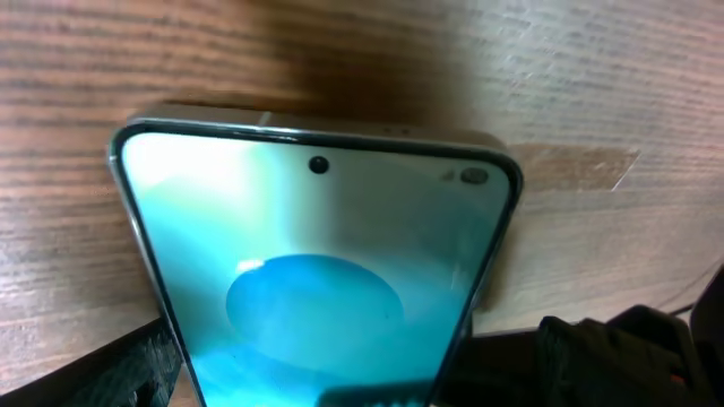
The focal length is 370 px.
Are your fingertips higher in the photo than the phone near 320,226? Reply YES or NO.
NO.
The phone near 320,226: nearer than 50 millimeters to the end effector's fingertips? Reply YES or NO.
YES.
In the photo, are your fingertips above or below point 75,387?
Above.
